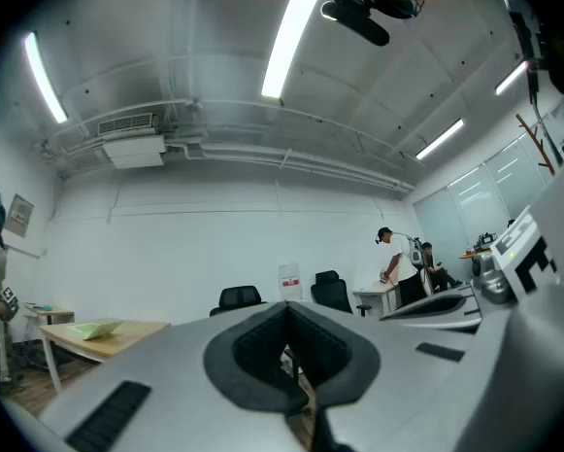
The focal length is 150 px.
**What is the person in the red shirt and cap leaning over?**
The shirt is white, not red; they're leaning over a table.

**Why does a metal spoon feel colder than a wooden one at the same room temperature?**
Metal conducts heat away from your hand faster than wood does.

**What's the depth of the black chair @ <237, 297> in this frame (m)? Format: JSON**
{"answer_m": 1.12}

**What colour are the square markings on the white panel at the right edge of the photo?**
Black

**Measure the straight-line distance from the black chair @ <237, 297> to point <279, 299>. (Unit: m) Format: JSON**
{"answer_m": 0.72}

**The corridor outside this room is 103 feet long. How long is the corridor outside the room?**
103 feet

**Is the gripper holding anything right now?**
No, the gripper doesn't appear to be holding anything.

